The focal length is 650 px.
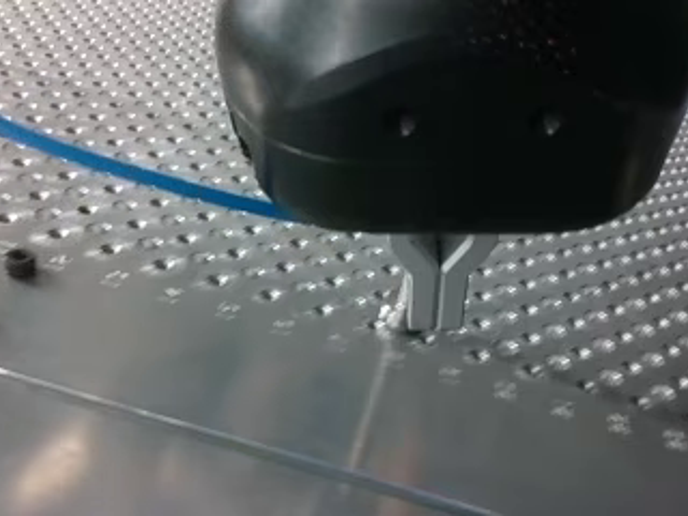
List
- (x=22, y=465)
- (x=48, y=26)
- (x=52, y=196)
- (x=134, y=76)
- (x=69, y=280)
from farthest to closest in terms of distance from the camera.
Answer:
(x=48, y=26) → (x=134, y=76) → (x=52, y=196) → (x=69, y=280) → (x=22, y=465)

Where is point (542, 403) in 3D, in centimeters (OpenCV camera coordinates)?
(6.9, 5.0, 22.1)

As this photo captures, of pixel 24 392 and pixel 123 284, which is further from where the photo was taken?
pixel 123 284

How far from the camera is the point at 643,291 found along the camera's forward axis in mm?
302

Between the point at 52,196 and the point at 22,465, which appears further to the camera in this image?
the point at 52,196

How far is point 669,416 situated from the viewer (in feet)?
0.747

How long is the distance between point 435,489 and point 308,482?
0.036 m

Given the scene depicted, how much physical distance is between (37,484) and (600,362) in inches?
7.63

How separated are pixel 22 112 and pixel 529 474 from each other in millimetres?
279

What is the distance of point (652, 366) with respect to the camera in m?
0.251

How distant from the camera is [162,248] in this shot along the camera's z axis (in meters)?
0.253

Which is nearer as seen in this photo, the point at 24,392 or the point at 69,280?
the point at 24,392

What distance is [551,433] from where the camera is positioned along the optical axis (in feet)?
0.686

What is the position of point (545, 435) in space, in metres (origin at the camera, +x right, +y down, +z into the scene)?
(0.065, 0.058, 0.207)

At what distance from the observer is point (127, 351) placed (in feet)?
0.667

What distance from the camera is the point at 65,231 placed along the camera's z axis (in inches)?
9.88

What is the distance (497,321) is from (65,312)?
0.510 ft

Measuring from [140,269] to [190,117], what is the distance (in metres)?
0.145

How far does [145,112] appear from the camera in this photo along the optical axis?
1.160 feet

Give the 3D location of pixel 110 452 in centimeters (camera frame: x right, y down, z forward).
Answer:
(-6.0, 5.0, 17.1)

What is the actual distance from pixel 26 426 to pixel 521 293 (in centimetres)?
19.1

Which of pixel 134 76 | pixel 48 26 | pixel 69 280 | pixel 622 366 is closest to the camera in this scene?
pixel 69 280

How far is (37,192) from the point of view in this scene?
270 millimetres
